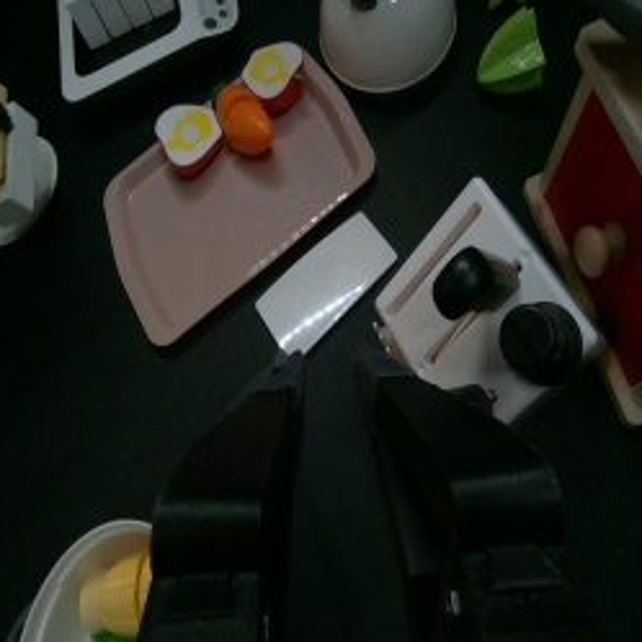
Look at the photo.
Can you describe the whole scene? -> Several toy-like kitchen and food items are spread over a dark surface, including a pink tray holding a few colourful pieces. A wooden-framed red object with a round knob stands at the right, and a bowl with something yellow is at the lower left. Dark gripper fingers reach in from the bottom.
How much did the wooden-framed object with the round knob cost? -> Can't tell from the photo.
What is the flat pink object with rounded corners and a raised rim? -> It is a pink tray.
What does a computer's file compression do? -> It makes files take up less storage space by encoding their data more efficiently.
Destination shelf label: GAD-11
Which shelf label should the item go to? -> GAD-11
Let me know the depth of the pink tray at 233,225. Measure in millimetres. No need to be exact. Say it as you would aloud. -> three hundred fifty-nine millimetres
